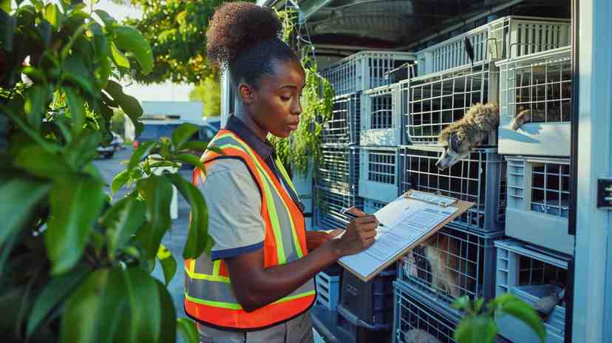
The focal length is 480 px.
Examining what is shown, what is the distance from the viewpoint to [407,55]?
281cm

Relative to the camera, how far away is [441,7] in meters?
2.58

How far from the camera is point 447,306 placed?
201cm

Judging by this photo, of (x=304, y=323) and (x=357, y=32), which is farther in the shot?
(x=357, y=32)

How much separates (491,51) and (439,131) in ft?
1.45

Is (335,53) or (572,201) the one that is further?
(335,53)

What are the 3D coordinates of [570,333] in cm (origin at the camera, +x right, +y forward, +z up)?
(70, 127, -43)

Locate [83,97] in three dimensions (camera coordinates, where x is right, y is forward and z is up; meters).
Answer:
(-0.43, 0.92, 0.14)

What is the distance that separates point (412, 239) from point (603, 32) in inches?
30.3

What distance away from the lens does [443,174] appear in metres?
2.12

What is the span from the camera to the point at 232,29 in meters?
1.58

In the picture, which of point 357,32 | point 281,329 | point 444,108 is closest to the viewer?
point 281,329

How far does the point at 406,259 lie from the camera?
2.36 metres

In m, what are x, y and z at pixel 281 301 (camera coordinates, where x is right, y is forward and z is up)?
(-0.07, 1.45, -0.39)

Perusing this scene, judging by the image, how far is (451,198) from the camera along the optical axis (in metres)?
1.71

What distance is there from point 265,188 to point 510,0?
1634 millimetres

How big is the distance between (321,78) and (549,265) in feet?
5.75

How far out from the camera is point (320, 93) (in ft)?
10.6

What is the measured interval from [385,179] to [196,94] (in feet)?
127

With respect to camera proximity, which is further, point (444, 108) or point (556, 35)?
point (444, 108)

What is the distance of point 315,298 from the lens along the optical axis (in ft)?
5.31

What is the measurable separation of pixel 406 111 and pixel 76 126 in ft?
6.27

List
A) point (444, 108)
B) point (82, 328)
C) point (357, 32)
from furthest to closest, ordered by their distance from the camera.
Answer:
point (357, 32) > point (444, 108) > point (82, 328)
